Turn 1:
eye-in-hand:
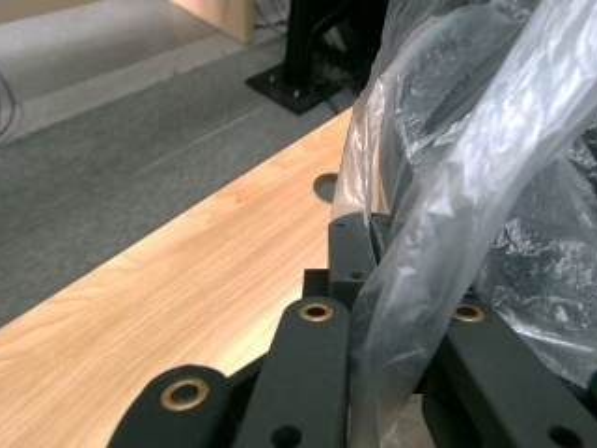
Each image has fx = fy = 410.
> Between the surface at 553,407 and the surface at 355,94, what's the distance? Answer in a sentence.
The vector from the surface at 553,407 to the surface at 355,94 has a length of 1.8 metres.
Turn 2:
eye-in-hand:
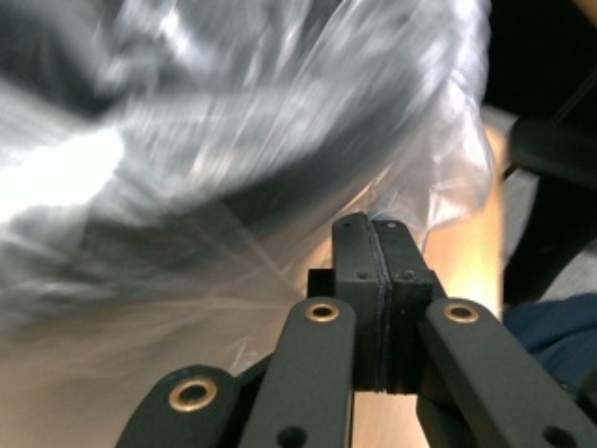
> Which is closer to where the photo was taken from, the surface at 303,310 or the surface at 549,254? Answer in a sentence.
Checking the surface at 303,310 against the surface at 549,254, the one with less depth is the surface at 303,310.
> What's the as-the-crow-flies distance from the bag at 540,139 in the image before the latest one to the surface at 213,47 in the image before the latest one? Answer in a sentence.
A straight line from the bag at 540,139 in the image before the latest one to the surface at 213,47 in the image before the latest one would be 2.0 metres long.
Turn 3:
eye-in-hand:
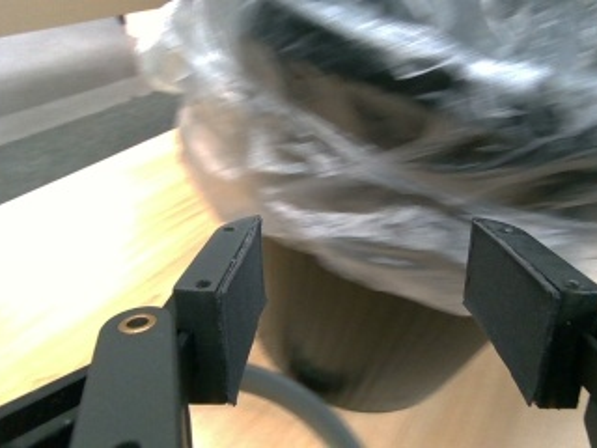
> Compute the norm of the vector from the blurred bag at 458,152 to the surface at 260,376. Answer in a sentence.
Measured in 3D, the distance from the blurred bag at 458,152 to the surface at 260,376 is 0.2 metres.
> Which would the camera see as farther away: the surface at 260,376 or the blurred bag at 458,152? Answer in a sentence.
From the camera's viewpoint, the farther of the surface at 260,376 and the blurred bag at 458,152 is the surface at 260,376.
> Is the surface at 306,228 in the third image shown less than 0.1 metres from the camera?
nope
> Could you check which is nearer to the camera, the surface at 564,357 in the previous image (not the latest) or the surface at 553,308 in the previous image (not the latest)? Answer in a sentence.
Of the surface at 553,308 in the previous image (not the latest) and the surface at 564,357 in the previous image (not the latest), the one nearer the lens is the surface at 564,357 in the previous image (not the latest).
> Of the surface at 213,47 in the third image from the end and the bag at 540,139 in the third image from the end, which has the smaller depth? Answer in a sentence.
Comparing the surface at 213,47 in the third image from the end with the bag at 540,139 in the third image from the end, the nearer to the camera is the bag at 540,139 in the third image from the end.
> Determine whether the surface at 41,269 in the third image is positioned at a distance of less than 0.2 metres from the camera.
nope
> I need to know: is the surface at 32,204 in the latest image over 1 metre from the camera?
nope
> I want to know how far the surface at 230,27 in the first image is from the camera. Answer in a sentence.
The surface at 230,27 in the first image appears at a camera distance of 2.0 metres.
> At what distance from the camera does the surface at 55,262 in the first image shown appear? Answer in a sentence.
The surface at 55,262 in the first image shown sits 1.1 metres from the camera.
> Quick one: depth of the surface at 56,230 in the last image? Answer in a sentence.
Seen from the camera, the surface at 56,230 in the last image lies at a depth of 0.4 metres.
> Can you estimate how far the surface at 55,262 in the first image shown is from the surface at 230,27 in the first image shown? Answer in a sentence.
Measured in 3D, the distance from the surface at 230,27 in the first image shown to the surface at 55,262 in the first image shown is 1.4 metres.
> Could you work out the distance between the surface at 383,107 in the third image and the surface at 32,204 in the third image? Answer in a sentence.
The estimated distance from the surface at 32,204 in the third image to the surface at 383,107 in the third image is 0.4 metres.
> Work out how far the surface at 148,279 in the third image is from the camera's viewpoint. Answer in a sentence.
Relative to the camera, the surface at 148,279 in the third image sits at a depth of 0.4 metres.
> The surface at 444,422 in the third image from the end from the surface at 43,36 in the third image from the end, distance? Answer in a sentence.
Measured in 3D, the distance from the surface at 444,422 in the third image from the end to the surface at 43,36 in the third image from the end is 2.2 metres.
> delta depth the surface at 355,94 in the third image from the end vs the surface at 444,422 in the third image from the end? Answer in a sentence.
Seen from the camera, the surface at 355,94 in the third image from the end lies further off than the surface at 444,422 in the third image from the end by about 1.7 metres.
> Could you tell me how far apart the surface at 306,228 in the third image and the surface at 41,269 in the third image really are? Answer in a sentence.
Measured in 3D, the distance from the surface at 306,228 in the third image to the surface at 41,269 in the third image is 0.3 metres.
